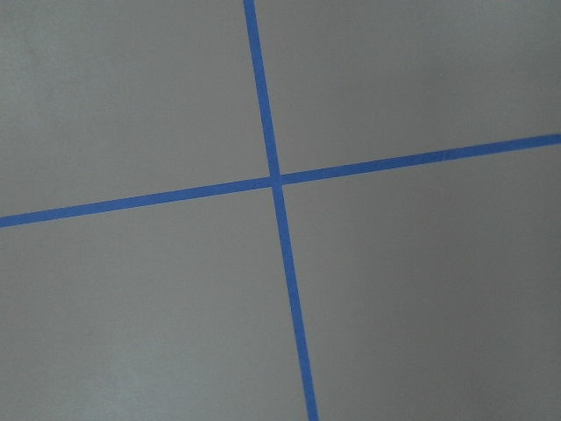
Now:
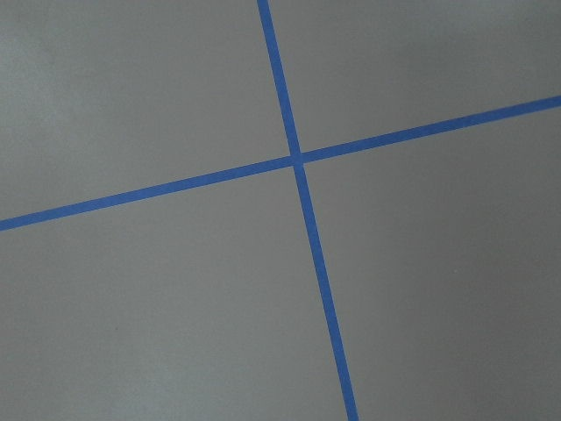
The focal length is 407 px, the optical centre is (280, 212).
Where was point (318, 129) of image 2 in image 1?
[299, 152]
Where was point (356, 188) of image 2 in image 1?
[332, 213]
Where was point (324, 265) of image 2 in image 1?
[296, 286]
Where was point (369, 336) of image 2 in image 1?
[335, 358]
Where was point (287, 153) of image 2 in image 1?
[267, 174]
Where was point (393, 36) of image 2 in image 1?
[379, 64]
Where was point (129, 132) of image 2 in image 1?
[110, 141]
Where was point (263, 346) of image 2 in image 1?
[231, 360]
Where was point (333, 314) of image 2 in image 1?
[301, 334]
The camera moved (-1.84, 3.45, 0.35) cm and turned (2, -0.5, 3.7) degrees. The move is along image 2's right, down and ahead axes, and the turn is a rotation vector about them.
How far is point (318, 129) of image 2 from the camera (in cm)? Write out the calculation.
Same point in image 1: (299, 152)
Lens distortion: small
Without the rotation = (299, 152) rotated by (-2, 0.5, -3.7) degrees = (299, 165)
Shift in y = 165 − 129 = 36 px
Pixels from centre = 165 − 212 = -47 px
Depth = (focal length × move down − pixels from centre × move ahead) / shift = (407 × 3.45 − (-47) × 0.35) / 36 = (1404.15 − (-16.45)) / 36 = 1420.6 / 36 = 39.5 cm
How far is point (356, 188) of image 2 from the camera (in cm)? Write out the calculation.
Same point in image 1: (332, 213)
Lens distortion: small
Without the rotation = (332, 213) rotated by (-2, 0.5, -3.7) degrees = (336, 224)
Shift in y = 224 − 188 = 36 px
Pixels from centre = 224 − 212 = 12 px
Depth = (focal length × move down − pixels from centre × move ahead) / shift = (407 × 3.45 − 12 × 0.35) / 36 = (1404.15 − 4.2) / 36 = 1399.95 / 36 = 38.9 cm
